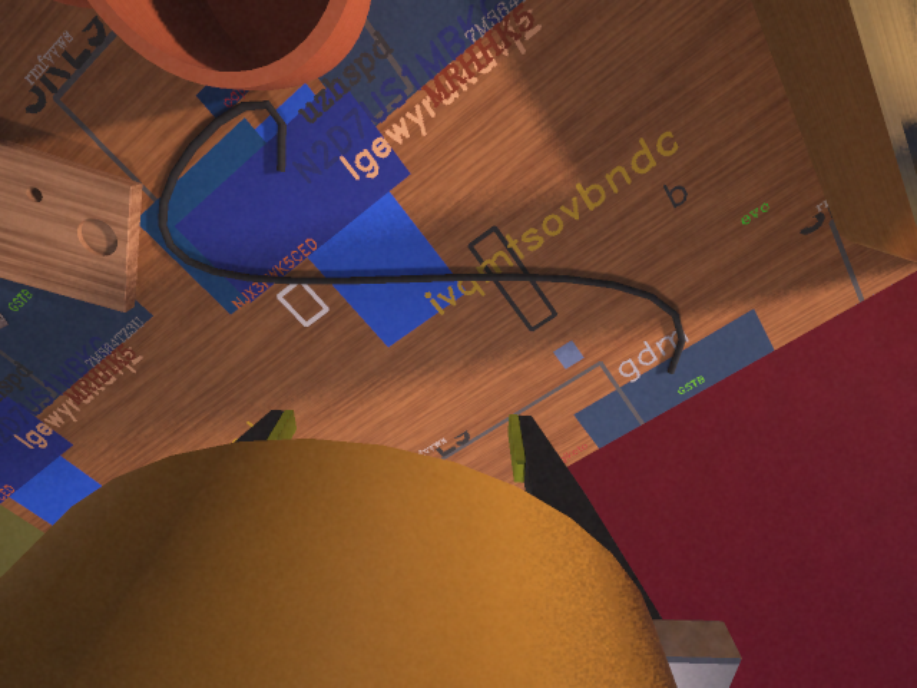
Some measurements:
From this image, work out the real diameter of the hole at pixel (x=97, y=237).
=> Roughly 0.8in.
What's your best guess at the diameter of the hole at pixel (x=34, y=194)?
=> Roughly 0.3in.
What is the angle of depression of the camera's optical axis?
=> Roughly 64°.
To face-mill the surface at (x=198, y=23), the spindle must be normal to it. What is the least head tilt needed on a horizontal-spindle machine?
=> Roughly 10°.
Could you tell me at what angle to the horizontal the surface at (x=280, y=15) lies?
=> Roughly 0°.
